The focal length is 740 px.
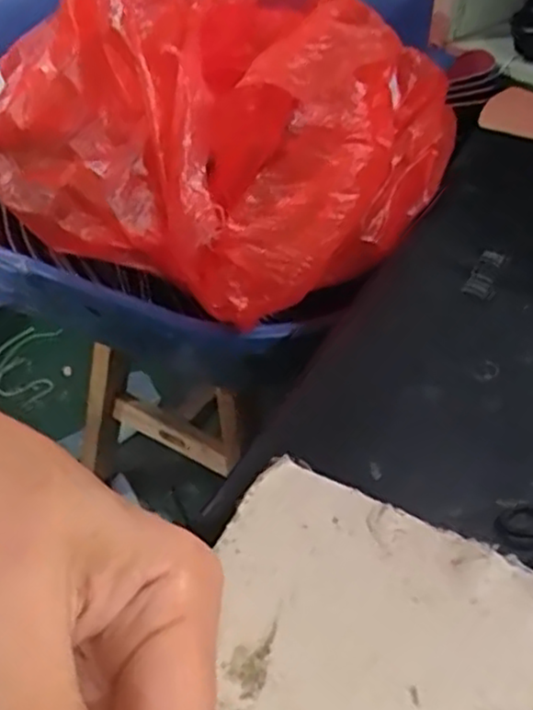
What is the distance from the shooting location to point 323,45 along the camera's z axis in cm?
39.5

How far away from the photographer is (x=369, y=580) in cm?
24.2

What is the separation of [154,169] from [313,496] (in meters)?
0.264

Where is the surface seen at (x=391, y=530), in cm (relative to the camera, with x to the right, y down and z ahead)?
(4.3, 5.9, 25.4)

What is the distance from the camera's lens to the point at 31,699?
13.3cm

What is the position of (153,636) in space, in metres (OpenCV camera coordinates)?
(-0.023, 0.056, 0.155)

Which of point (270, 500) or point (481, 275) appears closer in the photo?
point (270, 500)

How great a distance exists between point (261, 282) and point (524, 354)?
5.61 inches

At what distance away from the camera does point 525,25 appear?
641 millimetres

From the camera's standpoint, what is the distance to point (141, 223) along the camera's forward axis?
0.458 meters

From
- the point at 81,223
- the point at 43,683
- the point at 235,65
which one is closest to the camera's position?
the point at 43,683

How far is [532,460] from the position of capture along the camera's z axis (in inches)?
12.11

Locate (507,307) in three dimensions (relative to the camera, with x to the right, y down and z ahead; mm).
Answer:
(126, -25, 376)

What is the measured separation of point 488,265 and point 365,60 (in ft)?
0.432

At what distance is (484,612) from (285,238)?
0.750 ft

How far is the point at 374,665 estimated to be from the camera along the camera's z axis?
0.731ft

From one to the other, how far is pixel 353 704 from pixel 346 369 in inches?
6.73

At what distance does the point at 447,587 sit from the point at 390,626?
2.4 cm

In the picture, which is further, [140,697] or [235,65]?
[235,65]

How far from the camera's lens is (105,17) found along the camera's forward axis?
46.0 centimetres

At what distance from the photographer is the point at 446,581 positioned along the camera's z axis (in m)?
0.243

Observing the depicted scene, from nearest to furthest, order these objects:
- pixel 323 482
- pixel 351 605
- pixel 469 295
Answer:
pixel 351 605 < pixel 323 482 < pixel 469 295
